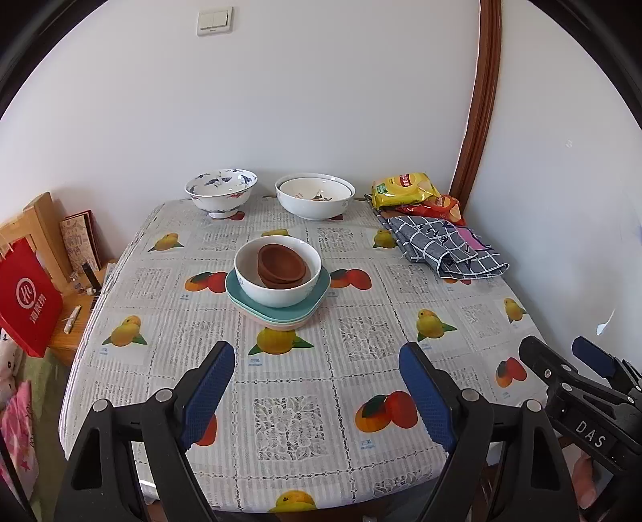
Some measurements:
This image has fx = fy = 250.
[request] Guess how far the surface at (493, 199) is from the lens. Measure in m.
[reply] 0.61
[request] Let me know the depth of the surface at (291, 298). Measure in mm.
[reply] 315
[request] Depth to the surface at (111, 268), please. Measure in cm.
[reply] 55
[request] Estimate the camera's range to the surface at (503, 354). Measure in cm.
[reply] 33
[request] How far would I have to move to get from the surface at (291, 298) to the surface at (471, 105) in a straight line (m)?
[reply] 0.84
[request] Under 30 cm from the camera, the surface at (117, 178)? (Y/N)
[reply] N
